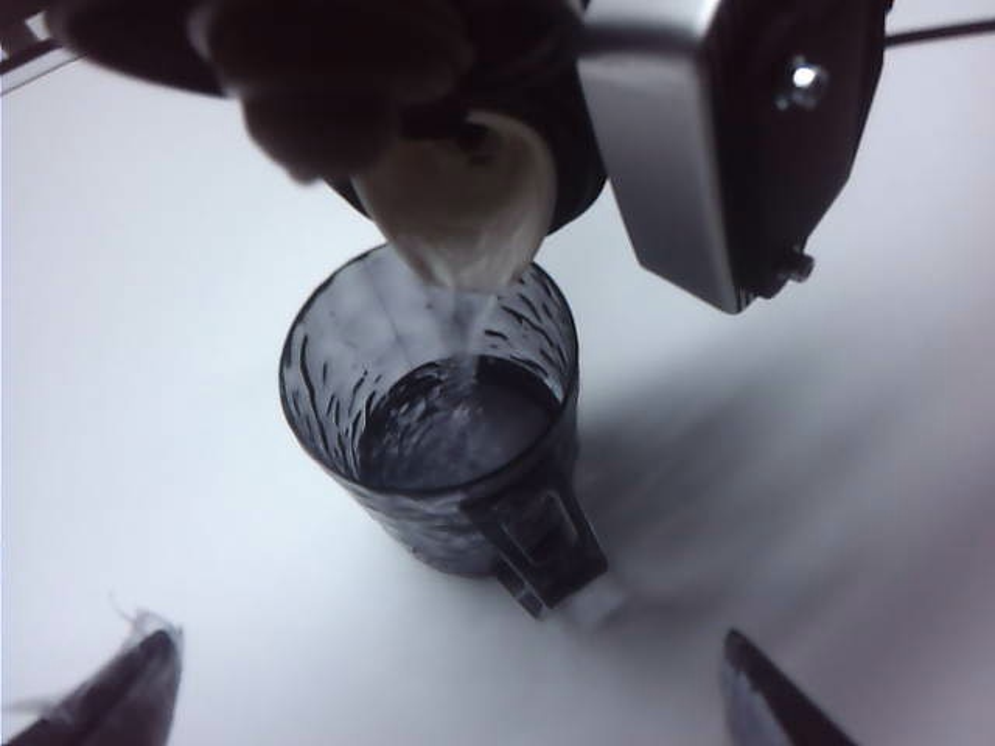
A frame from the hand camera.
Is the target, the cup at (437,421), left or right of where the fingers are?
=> left
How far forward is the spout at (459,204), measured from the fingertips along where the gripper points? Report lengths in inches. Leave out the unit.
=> 2.7
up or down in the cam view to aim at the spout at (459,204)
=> up
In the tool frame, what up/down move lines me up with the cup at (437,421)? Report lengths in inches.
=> 2.4 down
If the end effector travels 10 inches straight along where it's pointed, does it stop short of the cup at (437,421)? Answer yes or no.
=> no
